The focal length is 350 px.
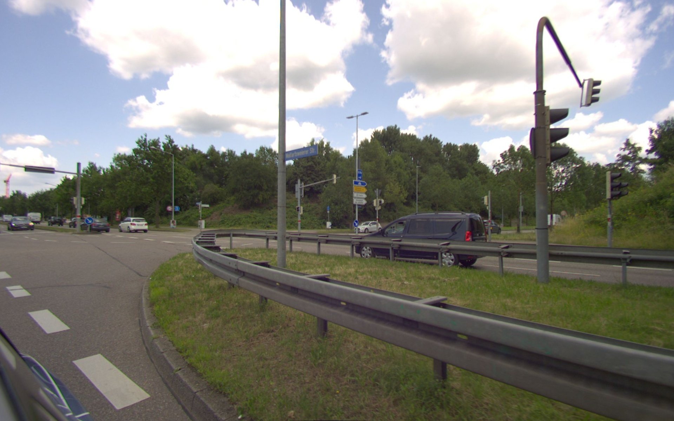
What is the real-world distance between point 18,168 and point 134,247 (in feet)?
64.1

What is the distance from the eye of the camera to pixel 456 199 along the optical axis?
204 feet

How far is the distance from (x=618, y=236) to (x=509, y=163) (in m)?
14.0

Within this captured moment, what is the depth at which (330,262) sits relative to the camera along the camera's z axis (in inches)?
358

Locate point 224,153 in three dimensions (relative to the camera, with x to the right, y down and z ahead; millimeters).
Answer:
(-21570, -10893, 70475)

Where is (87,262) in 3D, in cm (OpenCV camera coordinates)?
(-822, 175, 1178)

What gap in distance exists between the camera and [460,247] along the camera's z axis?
7.78m

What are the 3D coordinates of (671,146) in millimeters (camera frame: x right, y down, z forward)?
(35534, -6426, 36629)

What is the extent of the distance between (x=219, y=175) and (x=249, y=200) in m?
17.2

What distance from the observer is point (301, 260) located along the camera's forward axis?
8.89m

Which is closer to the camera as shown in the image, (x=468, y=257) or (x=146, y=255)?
(x=468, y=257)

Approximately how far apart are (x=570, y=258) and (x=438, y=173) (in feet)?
185

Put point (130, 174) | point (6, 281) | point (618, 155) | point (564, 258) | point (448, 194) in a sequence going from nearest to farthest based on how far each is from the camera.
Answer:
1. point (564, 258)
2. point (6, 281)
3. point (618, 155)
4. point (130, 174)
5. point (448, 194)

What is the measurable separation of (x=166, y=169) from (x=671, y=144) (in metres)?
57.6

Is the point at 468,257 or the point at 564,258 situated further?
the point at 468,257

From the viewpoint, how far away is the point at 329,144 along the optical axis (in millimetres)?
75982

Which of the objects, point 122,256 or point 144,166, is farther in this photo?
point 144,166

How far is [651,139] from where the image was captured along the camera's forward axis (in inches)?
1550

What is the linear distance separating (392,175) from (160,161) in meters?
39.5

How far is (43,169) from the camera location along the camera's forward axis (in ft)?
98.3

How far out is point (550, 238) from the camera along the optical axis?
256 inches

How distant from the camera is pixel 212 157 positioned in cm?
6544

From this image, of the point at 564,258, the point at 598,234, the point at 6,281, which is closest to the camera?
the point at 564,258
